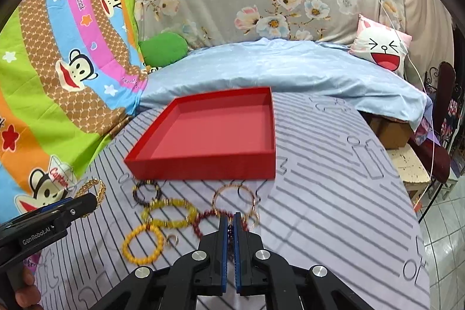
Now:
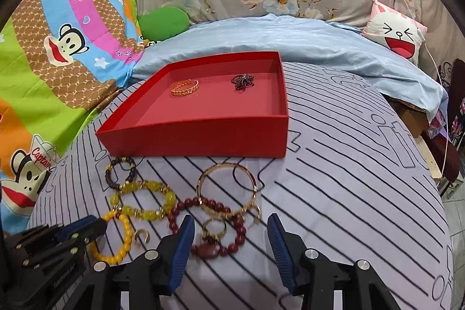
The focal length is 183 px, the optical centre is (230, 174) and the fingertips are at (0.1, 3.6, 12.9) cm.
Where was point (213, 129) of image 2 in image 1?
[222, 161]
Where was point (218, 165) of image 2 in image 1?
[226, 186]
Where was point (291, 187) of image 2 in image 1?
[280, 199]
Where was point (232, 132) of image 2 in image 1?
[236, 163]
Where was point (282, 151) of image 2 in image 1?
[272, 175]
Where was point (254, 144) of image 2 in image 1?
[252, 170]
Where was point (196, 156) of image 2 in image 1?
[209, 179]
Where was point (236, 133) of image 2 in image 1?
[239, 164]
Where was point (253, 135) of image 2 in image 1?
[251, 165]
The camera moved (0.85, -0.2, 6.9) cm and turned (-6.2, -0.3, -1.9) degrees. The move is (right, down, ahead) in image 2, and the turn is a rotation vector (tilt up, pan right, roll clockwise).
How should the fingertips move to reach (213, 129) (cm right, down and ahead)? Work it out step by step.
Match in image 1: (222, 161)
Lens distortion: small
Without the rotation = (222, 161) rotated by (6.2, 0.3, 1.9) degrees = (224, 141)
Parallax in y = 141 − 129 = 12 px
Pixels from centre = 141 − 174 = -33 px
Depth = (focal length × move down − pixels from centre × move ahead) ÷ parallax = (183 × (-0.2) − (-33) × 6.9) ÷ 12 = (-36.6 − (-227.7)) ÷ 12 = 191.1 ÷ 12 = 15.9 cm
Right of the camera = (x − centre x) × depth ÷ focal length = (213 − 230) × 15.9 ÷ 183 = -1.5 cm
Down from the camera = (y − centre y) × depth ÷ focal length = (129 − 174) × 15.9 ÷ 183 = -3.9 cm
Offset = (right, down, depth) − fingertips = (-1.5, -3.9, 15.9) − (0.1, 3.6, 12.9) = (-1.6, -7.5, 3.0) cm
Would closing now pinch that exact spot? no
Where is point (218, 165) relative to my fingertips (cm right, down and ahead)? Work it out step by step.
Match in image 1: (226, 186)
Lens distortion: small
Without the rotation = (226, 186) rotated by (6.2, 0.3, 1.9) degrees = (227, 166)
Parallax in x = 227 − 218 = 9 px, too small to triangulate
Estimated depth ≈ 18.8 cm
Right of the camera = (x − centre x) × depth ÷ focal length = (218 − 230) × 18.8 ÷ 183 = -1.2 cm
Down from the camera = (y − centre y) × depth ÷ focal length = (165 − 174) × 18.8 ÷ 183 = -0.9 cm
Offset = (right, down, depth) − fingertips = (-1.2, -0.9, 18.8) − (0.1, 3.6, 12.9) = (-1.3, -4.5, 5.9) cm
Would closing now pinch that exact spot? no
